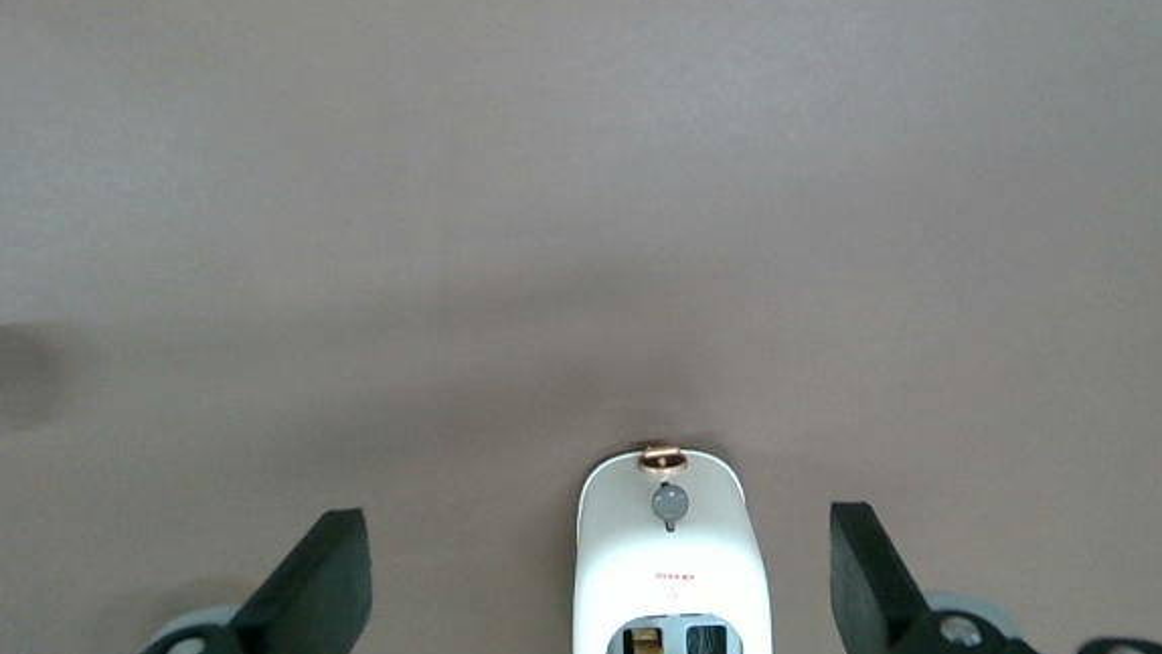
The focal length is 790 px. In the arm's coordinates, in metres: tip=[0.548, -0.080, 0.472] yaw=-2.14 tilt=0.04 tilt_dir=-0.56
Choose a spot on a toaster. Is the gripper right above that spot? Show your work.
Toaster: pixel (673, 574)
Where the gripper would land: (634, 261)
Error right in the image ~ 0.025 m
Error up in the image ~ -0.188 m
Image right, in the arm's axes = (cos(yaw), sin(yaw)) = (cos(-2.14), sin(-2.14)) = (-0.539, -0.842)
Image up, in the arm's axes = (-sin(yaw), cos(yaw)) = (0.842, -0.539)
Move = error right * image right + error up * image up = 0.025 * (-0.539, -0.842) + (-0.188) * (0.842, -0.539) = (-0.172, 0.080) m
New position = tip + move = (0.548, -0.080) + (-0.172, 0.080) = (0.376, 0.000) m
Length of the move = sqrt((-0.172)**2 + 0.080**2) = 0.190 m
Lined up (within 0.02 m)? 0.190 >= 0.02, so no
